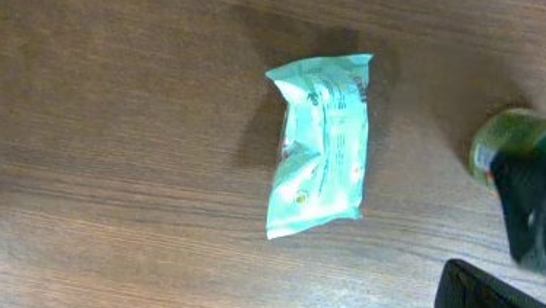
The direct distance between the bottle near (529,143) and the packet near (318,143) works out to 12.6 centimetres.
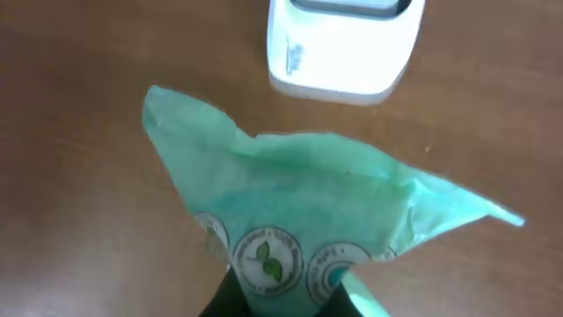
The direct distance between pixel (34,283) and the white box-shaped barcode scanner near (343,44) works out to 29.0 centimetres.
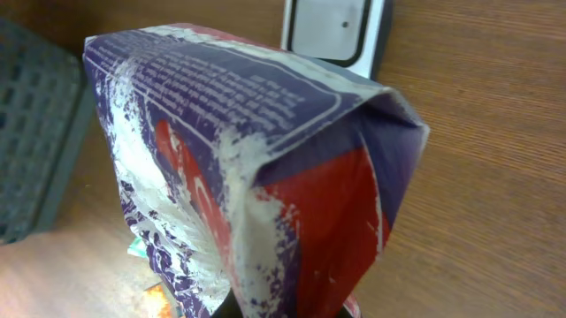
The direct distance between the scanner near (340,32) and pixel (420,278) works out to 22.8 centimetres.
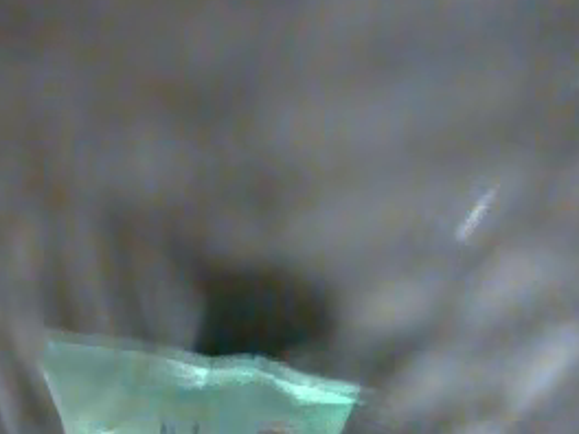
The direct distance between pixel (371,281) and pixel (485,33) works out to 7.2 centimetres.
